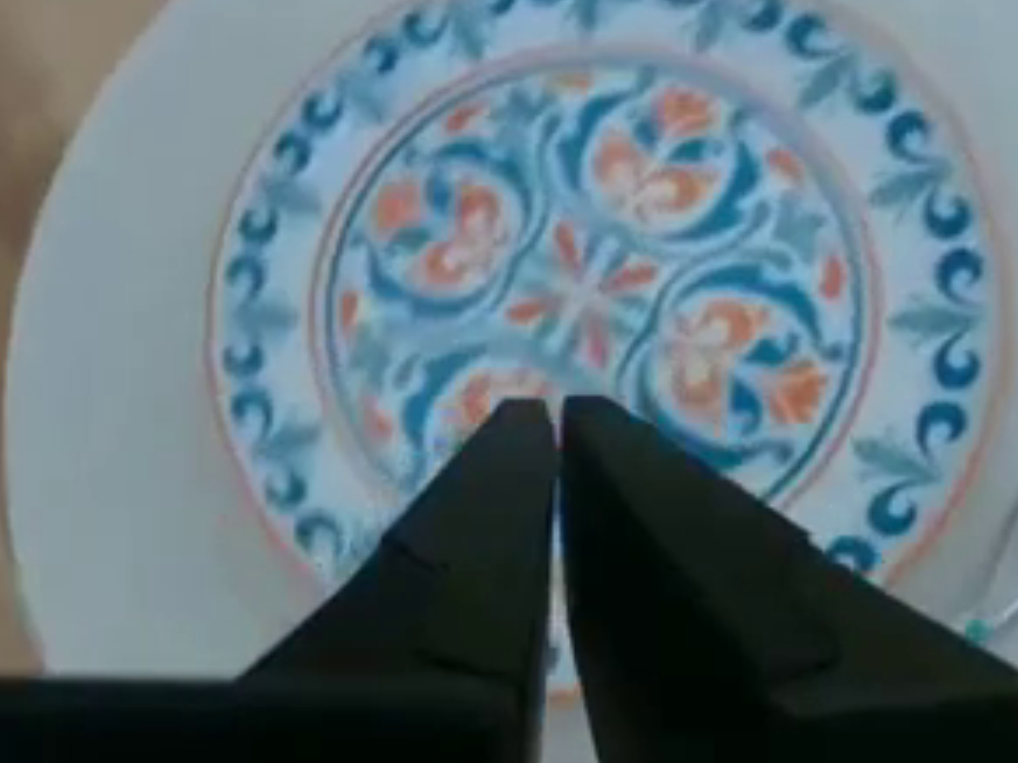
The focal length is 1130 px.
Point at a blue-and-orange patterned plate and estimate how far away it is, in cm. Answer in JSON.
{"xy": [610, 187], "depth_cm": 31.3}
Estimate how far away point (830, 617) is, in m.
0.063
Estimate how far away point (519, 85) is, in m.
0.329
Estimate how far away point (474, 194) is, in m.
0.320
